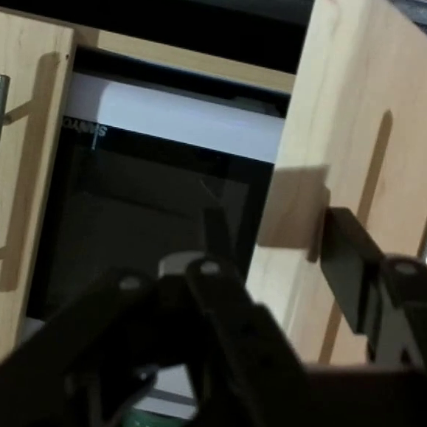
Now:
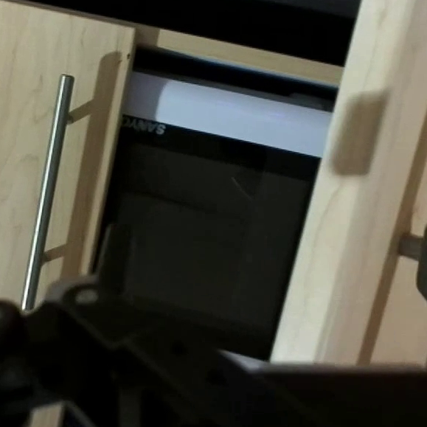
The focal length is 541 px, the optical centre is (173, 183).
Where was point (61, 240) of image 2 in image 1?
[0, 242]
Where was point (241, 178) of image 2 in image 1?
[183, 180]
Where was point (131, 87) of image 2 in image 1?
[71, 88]
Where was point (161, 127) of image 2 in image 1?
[102, 128]
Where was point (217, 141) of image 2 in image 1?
[158, 143]
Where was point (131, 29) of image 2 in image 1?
[70, 30]
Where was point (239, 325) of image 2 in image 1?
hidden
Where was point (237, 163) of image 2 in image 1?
[179, 165]
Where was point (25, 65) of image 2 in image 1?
out of view
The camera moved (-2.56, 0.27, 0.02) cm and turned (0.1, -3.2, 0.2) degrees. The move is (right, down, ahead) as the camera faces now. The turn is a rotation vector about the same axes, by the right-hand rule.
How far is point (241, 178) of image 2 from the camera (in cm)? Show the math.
Match in image 1: (183, 180)
Lens distortion: small
Without the rotation = (183, 180) rotated by (-0.1, 3.2, -0.2) degrees = (213, 181)
Shift in x = 213 - 241 = -28 px
Pixels from centre = 213 - 173 = 40 px
Depth = (focal length * move right - pixels from centre * move ahead) / shift = (541 * (-2.56) - 40 * 0.02) / (-28) = (-1384.96 - 0.8) / (-28) = -1385.76 / (-28) = 49.5 cm
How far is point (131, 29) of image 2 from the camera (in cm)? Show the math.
Match in image 1: (70, 30)
Lens distortion: small
Without the rotation = (70, 30) rotated by (-0.1, 3.2, -0.2) degrees = (101, 33)
Shift in x = 101 - 131 = -30 px
Pixels from centre = 101 - 173 = -72 px
Depth = (focal length * move right - pixels from centre * move ahead) / shift = (541 * (-2.56) - (-72) * 0.02) / (-30) = (-1384.96 - (-1.44)) / (-30) = -1383.52 / (-30) = 46.1 cm
